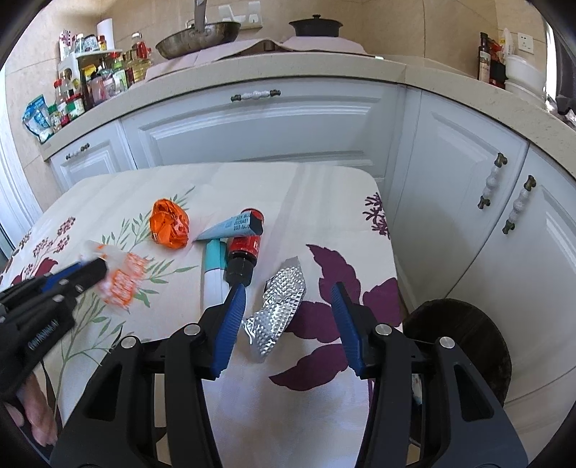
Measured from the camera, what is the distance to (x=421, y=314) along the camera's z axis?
307mm

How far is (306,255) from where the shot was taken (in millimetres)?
185

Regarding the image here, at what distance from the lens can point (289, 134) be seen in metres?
0.546

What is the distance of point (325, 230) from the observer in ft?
0.676

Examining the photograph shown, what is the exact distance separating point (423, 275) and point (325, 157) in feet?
1.487

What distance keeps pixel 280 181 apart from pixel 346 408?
0.252 metres

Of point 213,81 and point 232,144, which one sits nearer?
point 213,81

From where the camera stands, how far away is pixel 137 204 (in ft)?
0.879

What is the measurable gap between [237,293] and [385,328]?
73 millimetres

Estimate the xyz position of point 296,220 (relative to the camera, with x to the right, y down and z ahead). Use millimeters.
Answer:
(7, -12, 219)

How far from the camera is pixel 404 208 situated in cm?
64.0

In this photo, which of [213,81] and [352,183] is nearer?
[352,183]

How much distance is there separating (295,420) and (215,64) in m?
0.591

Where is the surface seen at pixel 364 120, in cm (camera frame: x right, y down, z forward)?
(20.8, -30.9, 53.5)

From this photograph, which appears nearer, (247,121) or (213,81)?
(213,81)

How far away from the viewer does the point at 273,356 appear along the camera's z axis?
0.123 metres

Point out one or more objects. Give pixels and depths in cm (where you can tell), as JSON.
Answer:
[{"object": "dark round container", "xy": [468, 346]}, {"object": "light blue tube", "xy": [230, 225], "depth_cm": 16.2}, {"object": "crumpled silver foil wrapper", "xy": [281, 306], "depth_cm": 13.5}, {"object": "orange crumpled wrapper", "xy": [169, 223], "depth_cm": 18.5}]

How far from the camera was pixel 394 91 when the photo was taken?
471mm
